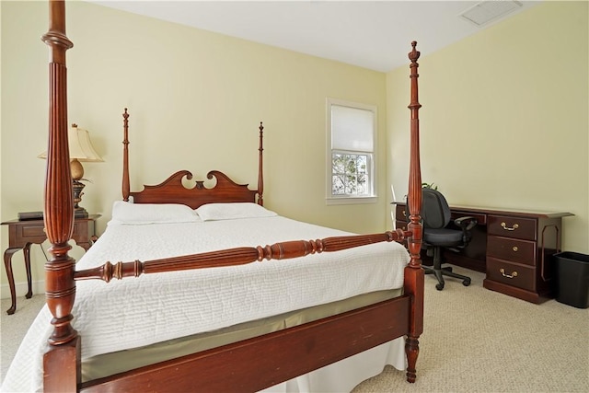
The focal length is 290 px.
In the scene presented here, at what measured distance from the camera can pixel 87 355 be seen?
80cm

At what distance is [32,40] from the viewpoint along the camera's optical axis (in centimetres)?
253

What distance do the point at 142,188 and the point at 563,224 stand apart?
13.2 feet

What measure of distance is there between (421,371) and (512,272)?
5.28ft

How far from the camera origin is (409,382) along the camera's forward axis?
4.71ft

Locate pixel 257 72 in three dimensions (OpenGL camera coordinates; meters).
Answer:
(-0.45, 1.48, -3.42)

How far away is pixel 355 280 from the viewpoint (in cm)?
126

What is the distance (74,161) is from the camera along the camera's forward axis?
2400 mm

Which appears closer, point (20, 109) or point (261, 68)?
point (20, 109)

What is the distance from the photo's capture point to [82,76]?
2.66 metres

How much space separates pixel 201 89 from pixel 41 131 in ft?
4.86

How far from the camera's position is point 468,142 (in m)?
3.33

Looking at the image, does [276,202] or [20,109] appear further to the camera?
[276,202]

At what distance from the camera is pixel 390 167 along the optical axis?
435cm

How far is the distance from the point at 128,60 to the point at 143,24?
413 mm

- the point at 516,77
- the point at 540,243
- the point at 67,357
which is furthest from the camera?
the point at 516,77

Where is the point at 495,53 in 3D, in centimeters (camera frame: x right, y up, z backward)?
(216, 153, -308)

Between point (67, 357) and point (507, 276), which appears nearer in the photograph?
point (67, 357)

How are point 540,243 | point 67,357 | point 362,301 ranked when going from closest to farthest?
1. point 67,357
2. point 362,301
3. point 540,243

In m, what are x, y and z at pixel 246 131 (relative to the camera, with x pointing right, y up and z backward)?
(-0.57, 0.77, -3.36)

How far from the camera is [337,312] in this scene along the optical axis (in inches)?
48.6

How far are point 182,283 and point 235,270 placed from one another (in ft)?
0.59

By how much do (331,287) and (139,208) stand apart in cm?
195
